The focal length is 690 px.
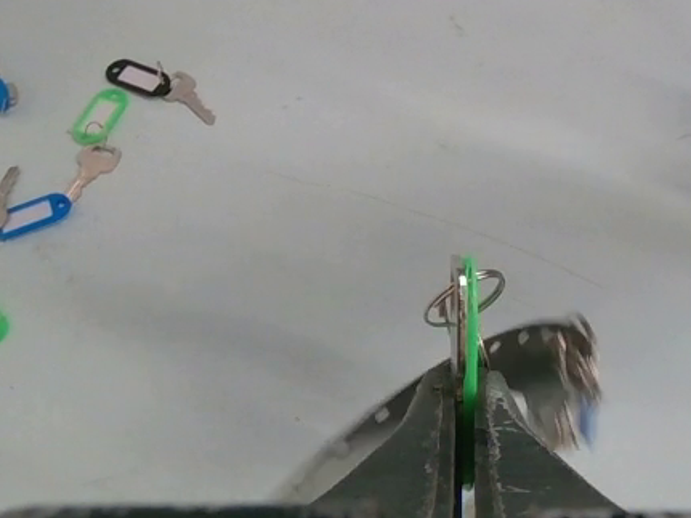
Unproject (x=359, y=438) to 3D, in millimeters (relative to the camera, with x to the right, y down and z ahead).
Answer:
(9, 102, 393)

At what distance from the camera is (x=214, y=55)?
0.536m

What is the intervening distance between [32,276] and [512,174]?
310 millimetres

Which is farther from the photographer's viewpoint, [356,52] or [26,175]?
[356,52]

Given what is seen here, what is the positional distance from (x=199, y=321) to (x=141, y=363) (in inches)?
1.55

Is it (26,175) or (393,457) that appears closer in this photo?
(393,457)

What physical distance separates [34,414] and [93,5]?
12.29 inches

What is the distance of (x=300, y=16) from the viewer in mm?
552

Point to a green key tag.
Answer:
(472,332)

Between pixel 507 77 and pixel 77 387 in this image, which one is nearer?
pixel 77 387

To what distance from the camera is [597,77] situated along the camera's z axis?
1.679 feet

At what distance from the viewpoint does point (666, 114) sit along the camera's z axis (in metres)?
0.492

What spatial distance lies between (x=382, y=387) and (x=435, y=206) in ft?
0.431

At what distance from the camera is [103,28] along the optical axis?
55.3cm

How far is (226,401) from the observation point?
0.409m

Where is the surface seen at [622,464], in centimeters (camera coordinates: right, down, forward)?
(16.0, 11.9, 37.4)

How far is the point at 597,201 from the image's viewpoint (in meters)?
0.460

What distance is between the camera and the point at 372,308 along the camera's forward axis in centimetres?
43.1
